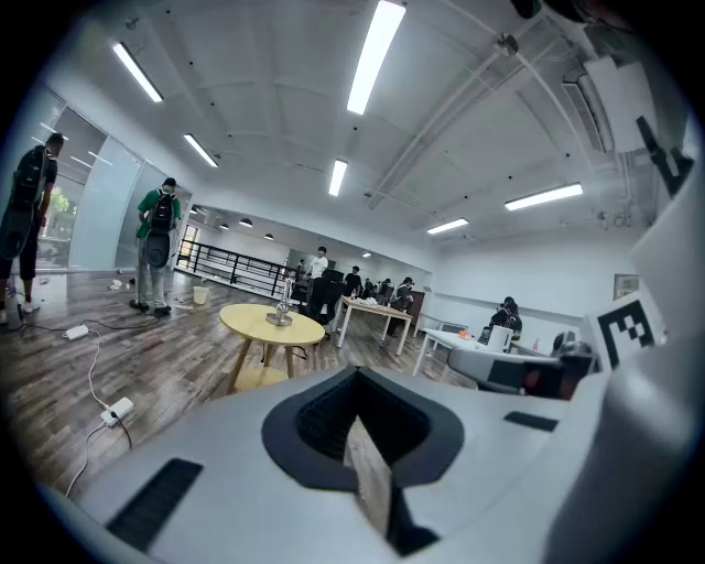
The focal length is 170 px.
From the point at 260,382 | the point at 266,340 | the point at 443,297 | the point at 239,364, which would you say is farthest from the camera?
the point at 443,297

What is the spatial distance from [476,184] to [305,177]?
162.74 inches

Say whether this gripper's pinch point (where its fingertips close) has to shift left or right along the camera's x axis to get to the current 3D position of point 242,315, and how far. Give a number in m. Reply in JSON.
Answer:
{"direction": "left", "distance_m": 0.621}

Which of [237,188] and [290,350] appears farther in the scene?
[237,188]

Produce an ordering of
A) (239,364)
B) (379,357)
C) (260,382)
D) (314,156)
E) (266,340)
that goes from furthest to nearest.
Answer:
(314,156) → (379,357) → (260,382) → (239,364) → (266,340)

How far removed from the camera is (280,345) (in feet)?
2.169

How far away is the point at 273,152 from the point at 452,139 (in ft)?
12.882

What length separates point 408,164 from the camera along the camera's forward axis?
2770 mm

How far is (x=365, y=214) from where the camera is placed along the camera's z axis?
478.4 cm

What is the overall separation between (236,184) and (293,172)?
1782 millimetres

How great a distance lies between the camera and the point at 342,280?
98.89 inches

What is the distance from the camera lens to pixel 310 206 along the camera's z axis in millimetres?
4392

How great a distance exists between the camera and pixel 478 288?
12.637 feet

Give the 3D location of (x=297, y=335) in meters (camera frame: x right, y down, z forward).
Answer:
(-0.290, 0.267, 0.802)

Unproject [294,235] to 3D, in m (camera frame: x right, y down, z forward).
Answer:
(-2.234, -1.778, 5.831)

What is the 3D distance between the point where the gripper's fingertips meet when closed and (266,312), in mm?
1082

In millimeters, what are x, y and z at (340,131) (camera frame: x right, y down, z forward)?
(-265, -2849, 2480)

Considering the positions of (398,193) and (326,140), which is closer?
(326,140)

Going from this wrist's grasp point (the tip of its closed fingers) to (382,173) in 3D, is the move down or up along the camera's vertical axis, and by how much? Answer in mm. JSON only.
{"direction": "up", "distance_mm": 2517}

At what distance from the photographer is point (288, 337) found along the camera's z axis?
73.6 centimetres

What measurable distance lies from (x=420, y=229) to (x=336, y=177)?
3236mm

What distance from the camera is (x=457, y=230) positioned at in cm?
427.0

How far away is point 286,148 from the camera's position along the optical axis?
10.178 feet

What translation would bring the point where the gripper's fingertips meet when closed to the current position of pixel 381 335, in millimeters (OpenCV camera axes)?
(639, 1222, 3805)

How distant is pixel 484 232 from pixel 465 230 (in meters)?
0.522

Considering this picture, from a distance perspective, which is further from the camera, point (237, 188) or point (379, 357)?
point (237, 188)

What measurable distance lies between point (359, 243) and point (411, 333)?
3.196m
